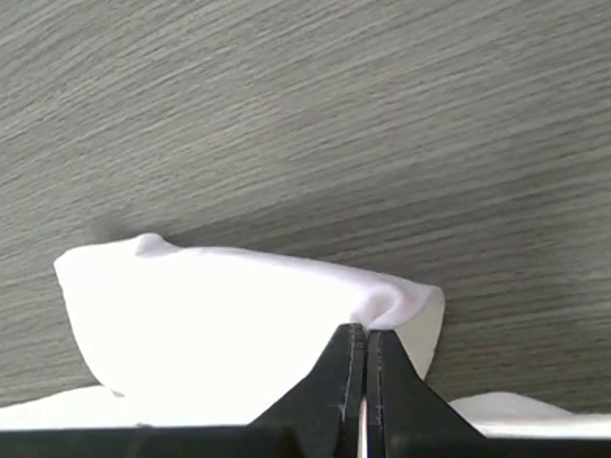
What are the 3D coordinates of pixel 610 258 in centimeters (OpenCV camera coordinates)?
(9.1, 0.9, 17.3)

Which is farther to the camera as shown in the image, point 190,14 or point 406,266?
point 190,14

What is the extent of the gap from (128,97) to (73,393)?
15.1 cm

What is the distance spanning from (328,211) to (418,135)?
0.145ft

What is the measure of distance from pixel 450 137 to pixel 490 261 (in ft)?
0.140

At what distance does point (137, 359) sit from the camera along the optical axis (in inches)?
10.66

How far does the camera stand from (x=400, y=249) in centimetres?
21.0

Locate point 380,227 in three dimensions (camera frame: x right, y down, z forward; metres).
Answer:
(0.026, 0.000, 0.213)

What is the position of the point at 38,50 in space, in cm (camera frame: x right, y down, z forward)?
(-12.0, -8.0, 29.6)

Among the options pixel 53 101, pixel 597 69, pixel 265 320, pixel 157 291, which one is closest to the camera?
pixel 597 69

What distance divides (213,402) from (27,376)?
0.137 metres

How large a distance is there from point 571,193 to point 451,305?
0.054 m

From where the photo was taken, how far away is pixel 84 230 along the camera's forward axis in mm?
296

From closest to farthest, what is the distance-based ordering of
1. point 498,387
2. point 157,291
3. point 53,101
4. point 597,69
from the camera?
1. point 597,69
2. point 498,387
3. point 157,291
4. point 53,101

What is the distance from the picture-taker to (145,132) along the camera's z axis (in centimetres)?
26.7

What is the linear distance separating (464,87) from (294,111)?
0.211ft

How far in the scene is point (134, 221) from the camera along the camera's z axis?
27.7 cm

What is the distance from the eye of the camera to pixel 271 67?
0.753 feet

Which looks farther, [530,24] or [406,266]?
[406,266]

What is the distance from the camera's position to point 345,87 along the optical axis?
8.44 inches

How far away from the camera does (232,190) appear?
0.809 feet

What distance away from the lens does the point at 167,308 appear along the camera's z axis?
0.255 meters

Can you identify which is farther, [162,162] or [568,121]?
[162,162]
